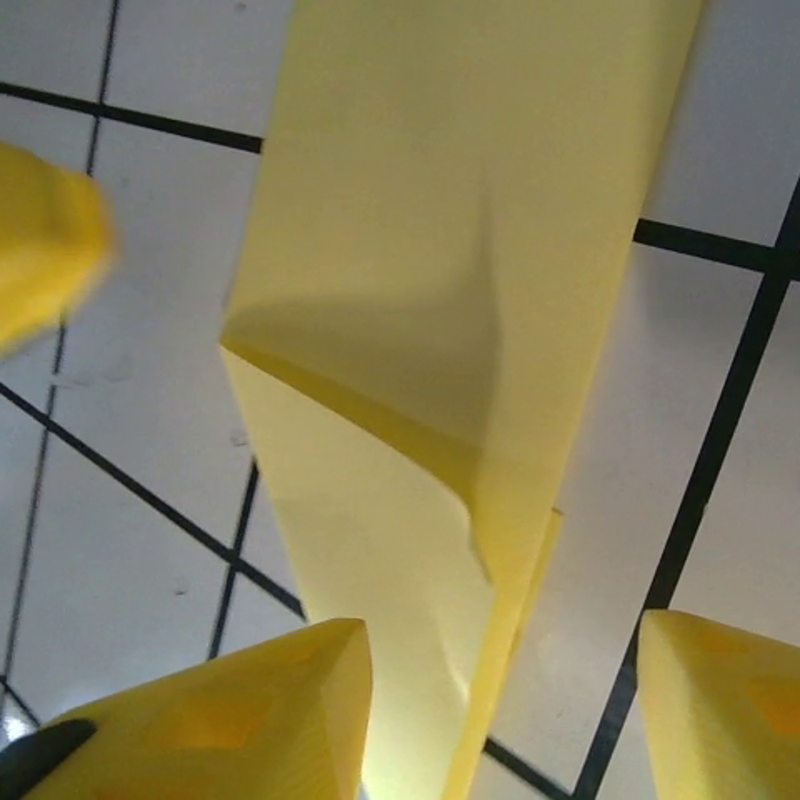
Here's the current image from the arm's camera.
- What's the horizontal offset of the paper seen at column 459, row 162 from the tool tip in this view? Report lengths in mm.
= 8 left
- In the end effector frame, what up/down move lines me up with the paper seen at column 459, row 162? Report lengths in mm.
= 58 up
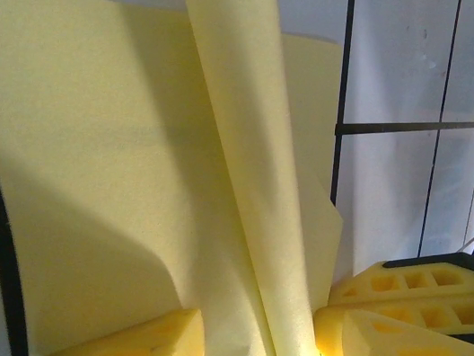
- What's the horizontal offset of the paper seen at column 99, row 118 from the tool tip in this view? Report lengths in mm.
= 33 left
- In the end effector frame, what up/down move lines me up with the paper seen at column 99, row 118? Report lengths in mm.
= 56 up
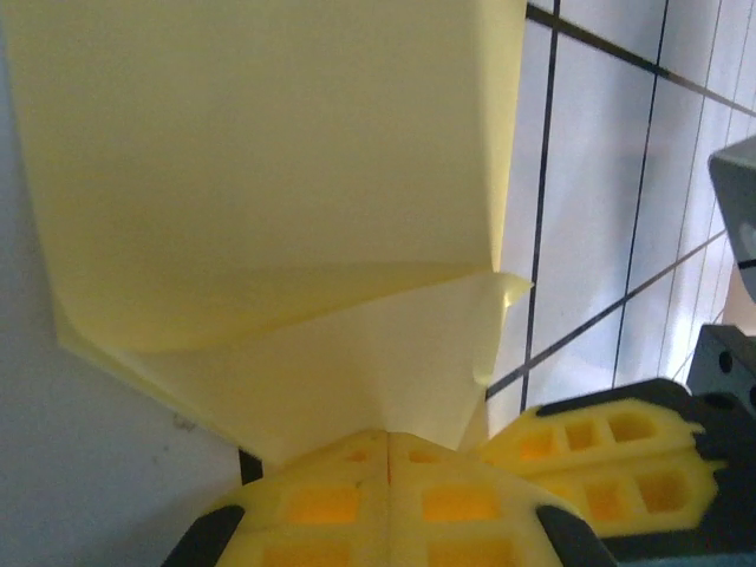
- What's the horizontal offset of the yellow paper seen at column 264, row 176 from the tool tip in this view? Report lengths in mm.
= 18 left
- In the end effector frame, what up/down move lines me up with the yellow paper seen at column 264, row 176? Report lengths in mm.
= 56 up
